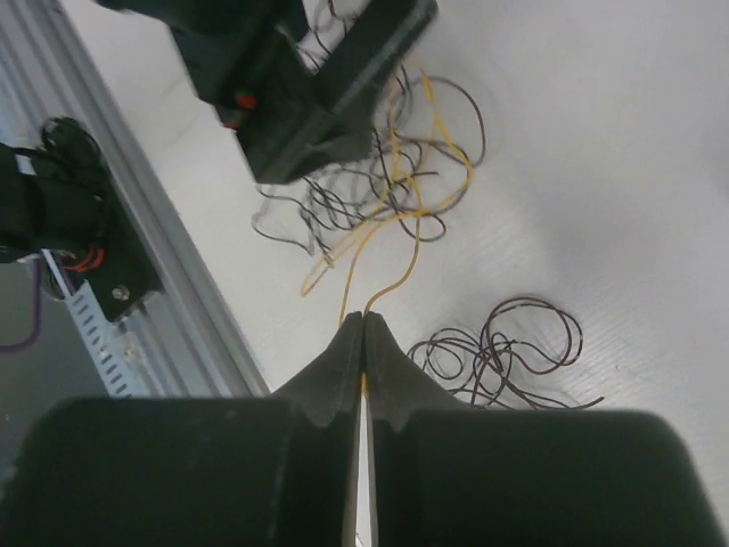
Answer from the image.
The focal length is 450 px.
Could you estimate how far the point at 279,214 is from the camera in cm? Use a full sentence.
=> Seen from the camera, the point at 279,214 lies at a depth of 35.0 cm.
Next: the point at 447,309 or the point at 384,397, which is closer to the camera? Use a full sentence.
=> Of the two, the point at 447,309 and the point at 384,397, the one nearest the camera is the point at 384,397.
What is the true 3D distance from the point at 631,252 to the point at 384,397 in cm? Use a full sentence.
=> A string stretched from the point at 631,252 to the point at 384,397 would measure 24.4 cm.
